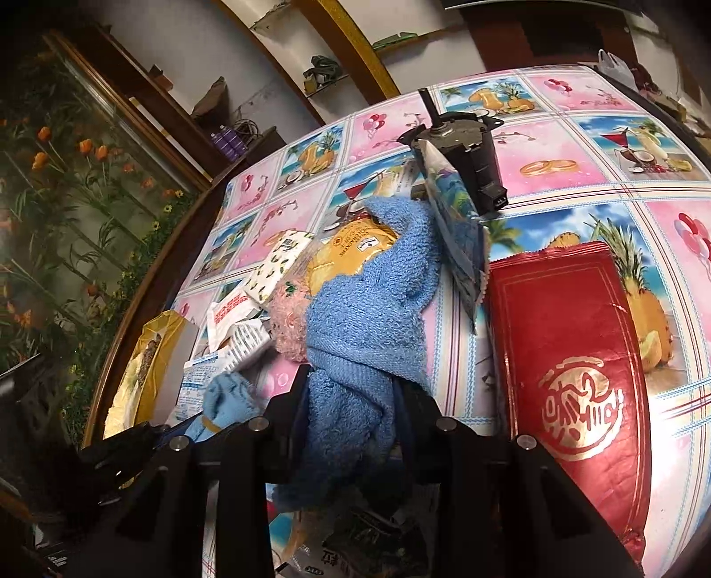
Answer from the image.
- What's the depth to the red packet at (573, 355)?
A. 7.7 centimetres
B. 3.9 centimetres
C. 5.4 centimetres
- A
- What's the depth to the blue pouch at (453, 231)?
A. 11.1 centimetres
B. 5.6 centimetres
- A
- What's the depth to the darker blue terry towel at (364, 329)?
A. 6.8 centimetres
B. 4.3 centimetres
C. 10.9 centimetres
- C
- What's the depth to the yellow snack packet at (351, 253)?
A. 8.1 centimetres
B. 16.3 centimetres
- B
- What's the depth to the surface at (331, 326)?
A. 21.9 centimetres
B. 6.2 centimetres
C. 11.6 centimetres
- C
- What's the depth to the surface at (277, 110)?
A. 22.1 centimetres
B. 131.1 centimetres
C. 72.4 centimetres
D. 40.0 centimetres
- B
